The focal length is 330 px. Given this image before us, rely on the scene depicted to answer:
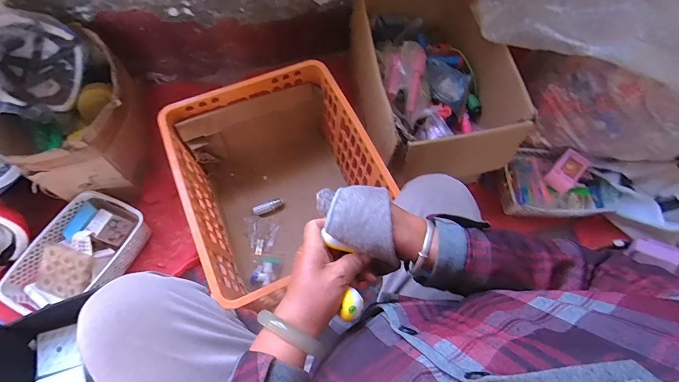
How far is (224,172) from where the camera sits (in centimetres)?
96.9

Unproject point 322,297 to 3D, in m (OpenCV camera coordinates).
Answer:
(-0.016, 0.100, 0.307)

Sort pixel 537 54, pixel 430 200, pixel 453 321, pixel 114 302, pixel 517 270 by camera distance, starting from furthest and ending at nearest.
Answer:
pixel 537 54 → pixel 430 200 → pixel 114 302 → pixel 517 270 → pixel 453 321

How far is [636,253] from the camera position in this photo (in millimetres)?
787

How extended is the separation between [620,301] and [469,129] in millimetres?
744

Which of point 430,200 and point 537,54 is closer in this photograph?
point 430,200

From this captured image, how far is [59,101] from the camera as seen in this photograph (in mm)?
841

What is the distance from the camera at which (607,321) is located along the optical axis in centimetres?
23.6

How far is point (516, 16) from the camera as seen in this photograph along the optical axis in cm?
78.6

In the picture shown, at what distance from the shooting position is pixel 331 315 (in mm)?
313

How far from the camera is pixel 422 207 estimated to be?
518 millimetres

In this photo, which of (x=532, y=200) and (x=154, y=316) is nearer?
(x=154, y=316)

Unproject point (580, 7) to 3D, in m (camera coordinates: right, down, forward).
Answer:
(0.505, -0.384, 0.688)

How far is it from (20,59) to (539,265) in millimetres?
1142

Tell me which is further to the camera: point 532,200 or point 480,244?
point 532,200

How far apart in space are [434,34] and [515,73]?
0.36 m

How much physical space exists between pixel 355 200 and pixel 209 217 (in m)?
0.51

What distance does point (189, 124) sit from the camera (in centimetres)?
76.8

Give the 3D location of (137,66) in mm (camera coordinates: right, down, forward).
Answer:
(-631, -391, 1031)

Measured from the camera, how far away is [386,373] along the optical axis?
25.5 centimetres

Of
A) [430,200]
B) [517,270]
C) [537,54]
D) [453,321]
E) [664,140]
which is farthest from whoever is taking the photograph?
[537,54]

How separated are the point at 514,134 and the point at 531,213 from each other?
332mm

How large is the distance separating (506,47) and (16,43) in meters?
1.17
